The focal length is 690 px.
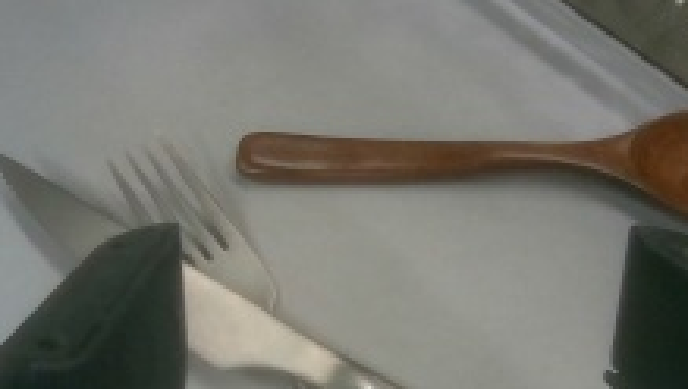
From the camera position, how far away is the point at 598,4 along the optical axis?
9.14 inches

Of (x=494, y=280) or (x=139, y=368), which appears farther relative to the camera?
(x=494, y=280)

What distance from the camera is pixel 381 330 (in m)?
0.190

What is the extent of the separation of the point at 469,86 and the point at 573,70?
0.117 ft

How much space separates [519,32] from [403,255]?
96 millimetres

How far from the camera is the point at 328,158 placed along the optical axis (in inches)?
8.28

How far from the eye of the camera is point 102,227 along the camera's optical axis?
0.629 feet

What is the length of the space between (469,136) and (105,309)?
16.4 cm

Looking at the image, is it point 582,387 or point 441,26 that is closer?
point 582,387

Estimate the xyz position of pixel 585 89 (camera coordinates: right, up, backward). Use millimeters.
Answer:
(80, 35, -229)

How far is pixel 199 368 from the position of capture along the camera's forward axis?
0.609 feet

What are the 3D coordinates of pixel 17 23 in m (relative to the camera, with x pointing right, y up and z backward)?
(-0.121, 0.063, -0.253)

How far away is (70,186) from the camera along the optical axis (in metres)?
0.217

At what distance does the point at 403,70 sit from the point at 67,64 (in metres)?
0.119

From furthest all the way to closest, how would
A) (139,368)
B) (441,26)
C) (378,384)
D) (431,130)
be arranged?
(441,26), (431,130), (378,384), (139,368)

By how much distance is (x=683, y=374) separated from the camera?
84 millimetres

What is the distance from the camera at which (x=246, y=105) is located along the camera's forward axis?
0.758 ft
